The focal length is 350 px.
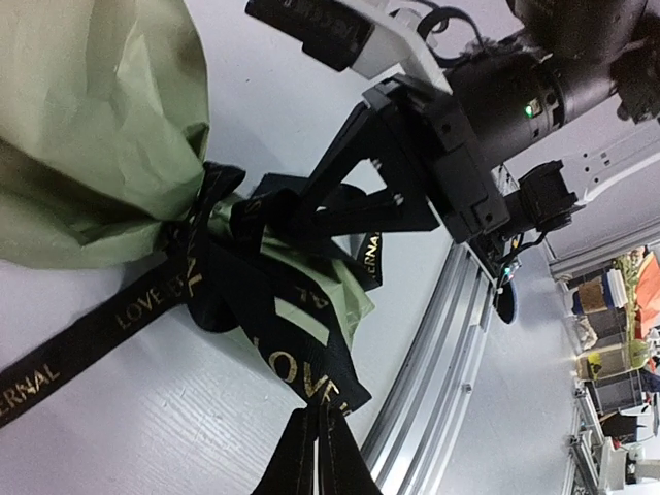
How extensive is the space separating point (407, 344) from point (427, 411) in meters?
0.07

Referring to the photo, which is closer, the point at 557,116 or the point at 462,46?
the point at 557,116

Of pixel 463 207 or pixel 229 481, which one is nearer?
pixel 463 207

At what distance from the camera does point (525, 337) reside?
465 millimetres

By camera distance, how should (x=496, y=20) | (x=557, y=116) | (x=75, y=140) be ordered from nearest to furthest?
(x=75, y=140) < (x=557, y=116) < (x=496, y=20)

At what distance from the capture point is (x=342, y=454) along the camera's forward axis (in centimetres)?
6.8

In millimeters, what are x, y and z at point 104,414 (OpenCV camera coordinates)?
(-119, 95, 152)

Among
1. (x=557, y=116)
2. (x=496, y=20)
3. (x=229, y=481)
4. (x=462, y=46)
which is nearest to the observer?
(x=557, y=116)

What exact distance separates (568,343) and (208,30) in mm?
857

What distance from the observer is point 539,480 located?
384 millimetres

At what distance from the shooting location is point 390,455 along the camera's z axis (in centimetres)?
24.7

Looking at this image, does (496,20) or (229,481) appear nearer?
(229,481)

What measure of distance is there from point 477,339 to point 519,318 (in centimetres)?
15.9

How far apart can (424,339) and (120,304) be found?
0.27 m

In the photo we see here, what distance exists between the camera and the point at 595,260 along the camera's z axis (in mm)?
586

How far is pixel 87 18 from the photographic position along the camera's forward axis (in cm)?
8.7

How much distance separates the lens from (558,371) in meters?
0.53

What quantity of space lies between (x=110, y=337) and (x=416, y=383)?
0.25 meters

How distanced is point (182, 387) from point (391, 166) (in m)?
0.17

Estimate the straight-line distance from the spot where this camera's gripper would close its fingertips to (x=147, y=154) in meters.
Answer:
0.11

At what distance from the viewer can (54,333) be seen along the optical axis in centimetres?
15.0

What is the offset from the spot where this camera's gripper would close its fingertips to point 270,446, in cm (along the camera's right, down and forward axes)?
(-3.4, 8.4, 11.1)

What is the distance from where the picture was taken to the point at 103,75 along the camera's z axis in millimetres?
96

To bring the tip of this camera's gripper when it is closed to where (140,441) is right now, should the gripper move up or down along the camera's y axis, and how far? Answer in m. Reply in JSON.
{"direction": "down", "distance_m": 0.062}

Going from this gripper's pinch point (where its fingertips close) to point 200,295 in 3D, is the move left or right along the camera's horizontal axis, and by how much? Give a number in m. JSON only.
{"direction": "left", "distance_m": 0.059}

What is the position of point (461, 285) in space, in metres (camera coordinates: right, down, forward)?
(0.167, 0.052, 0.393)

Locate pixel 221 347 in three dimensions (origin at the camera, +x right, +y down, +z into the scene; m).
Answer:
(-0.064, 0.068, 0.211)
